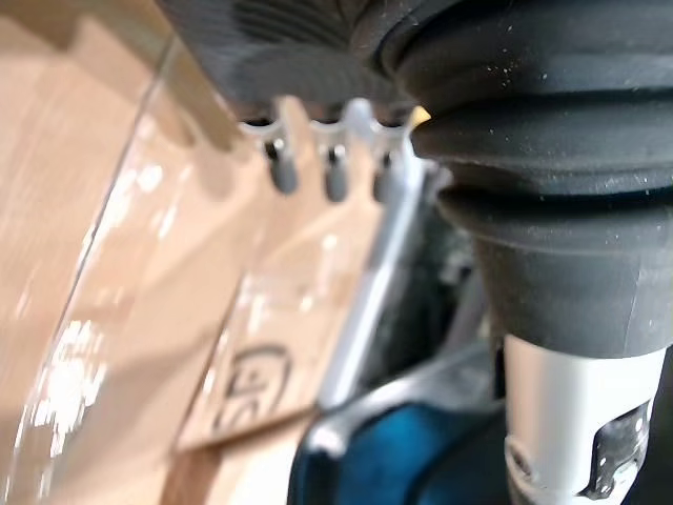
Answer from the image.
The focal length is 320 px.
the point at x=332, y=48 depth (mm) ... 79
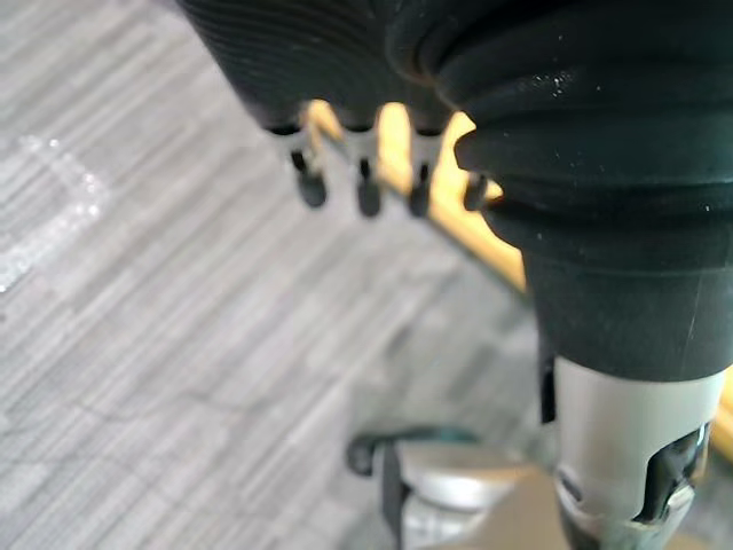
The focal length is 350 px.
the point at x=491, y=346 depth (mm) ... 536
